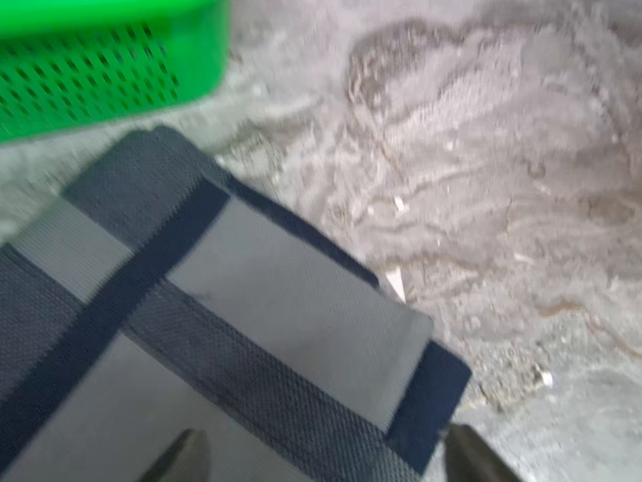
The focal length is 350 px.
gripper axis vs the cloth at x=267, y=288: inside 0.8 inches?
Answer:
no
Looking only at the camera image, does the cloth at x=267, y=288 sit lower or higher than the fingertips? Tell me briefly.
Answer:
In the camera image, the cloth at x=267, y=288 appears higher than the fingertips.
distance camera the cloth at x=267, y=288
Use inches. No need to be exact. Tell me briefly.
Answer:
Depth: 8 inches.
